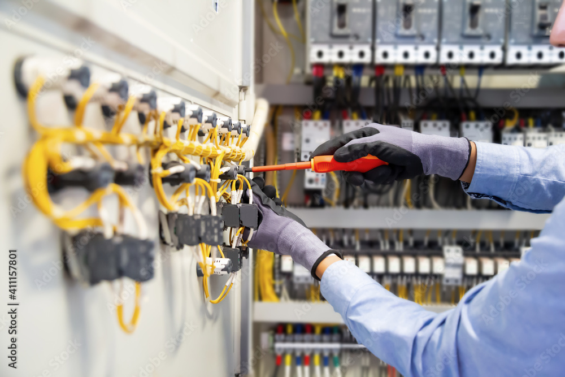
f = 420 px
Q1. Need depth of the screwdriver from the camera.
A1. 0.542 m.

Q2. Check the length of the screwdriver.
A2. 0.184 m.

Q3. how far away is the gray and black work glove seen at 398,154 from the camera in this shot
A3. 0.543 m.

